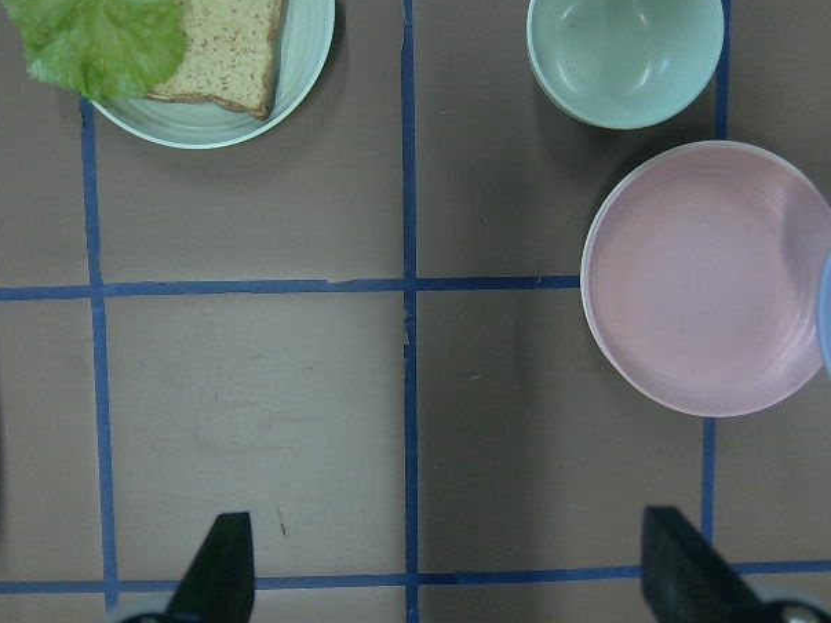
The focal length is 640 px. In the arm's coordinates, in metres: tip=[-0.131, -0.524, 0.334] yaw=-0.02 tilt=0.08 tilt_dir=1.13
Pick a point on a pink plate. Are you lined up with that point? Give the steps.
Pink plate: at (710, 243)
Where the gripper would land: (398, 352)
Offset right in the image ≈ 0.245 m
Offset up in the image ≈ 0.081 m
Image right, in the arm's axes = (cos(yaw), sin(yaw)) = (cos(-0.02), sin(-0.02)) = (1.000, -0.020)
Image up, in the arm's axes = (-sin(yaw), cos(yaw)) = (0.020, 1.000)
Move = offset right × image right + offset up × image up = 0.245 × (1.000, -0.020) + 0.081 × (0.020, 1.000) = (0.247, 0.076) m
Target = tip + move = (-0.131, -0.524) + (0.247, 0.076) = (0.116, -0.448) m
Length of the move = √(0.247² + 0.076²) = 0.258 m
Lined up (within 0.02 m)? 0.258 ≥ 0.02, so no
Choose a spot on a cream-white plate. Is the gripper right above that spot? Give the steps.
Cream-white plate: at (174, 126)
Where the gripper would land: (398, 352)
Offset right in the image ≈ -0.165 m
Offset up in the image ≈ 0.175 m
Image right, in the arm's axes = (cos(yaw), sin(yaw)) = (cos(-0.02), sin(-0.02)) = (1.000, -0.020)
Image up, in the arm's axes = (-sin(yaw), cos(yaw)) = (0.020, 1.000)
Move = offset right × image right + offset up × image up = -0.165 × (1.000, -0.020) + 0.175 × (0.020, 1.000) = (-0.162, 0.178) m
Target = tip + move = (-0.131, -0.524) + (-0.162, 0.178) = (-0.293, -0.346) m
Length of the move = √((-0.162)² + 0.178²) = 0.241 m
Lined up (within 0.02 m)? 0.241 ≥ 0.02, so no
